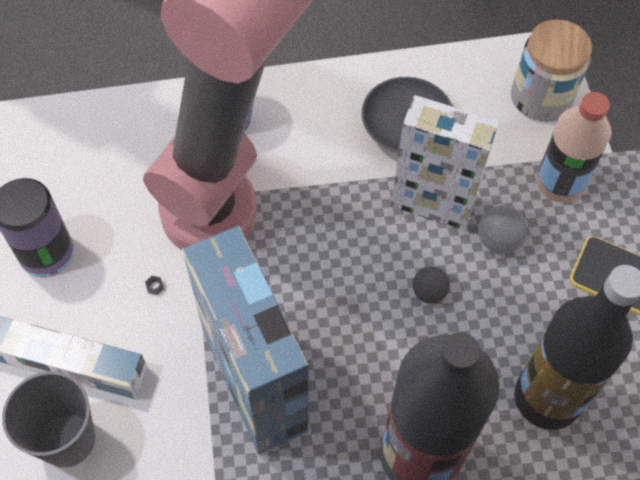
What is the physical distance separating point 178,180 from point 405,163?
0.255 meters

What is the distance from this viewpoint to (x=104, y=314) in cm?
111.8

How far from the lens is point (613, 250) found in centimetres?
115.4

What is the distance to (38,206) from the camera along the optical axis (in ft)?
3.422

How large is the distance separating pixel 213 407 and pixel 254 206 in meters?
0.240

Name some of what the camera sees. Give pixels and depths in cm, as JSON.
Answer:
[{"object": "ball", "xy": [431, 284], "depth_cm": 109.4}, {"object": "cup", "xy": [50, 419], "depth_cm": 105.3}]

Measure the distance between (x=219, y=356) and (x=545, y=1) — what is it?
60.09 inches

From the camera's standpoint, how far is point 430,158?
1066 millimetres

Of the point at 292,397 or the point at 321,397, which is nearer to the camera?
the point at 292,397

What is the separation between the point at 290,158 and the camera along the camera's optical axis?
1.218 m

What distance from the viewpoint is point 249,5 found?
0.735m

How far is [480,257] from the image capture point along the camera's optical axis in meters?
1.157

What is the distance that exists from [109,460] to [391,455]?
305 mm

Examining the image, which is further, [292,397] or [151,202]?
[151,202]

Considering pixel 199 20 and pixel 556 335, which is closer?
pixel 199 20

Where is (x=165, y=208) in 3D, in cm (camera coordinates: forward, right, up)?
(110.2, -17.5, 3.6)

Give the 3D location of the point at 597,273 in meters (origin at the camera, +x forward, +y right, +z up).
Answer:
(1.139, 0.324, -0.039)

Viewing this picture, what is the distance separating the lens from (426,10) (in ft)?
7.286
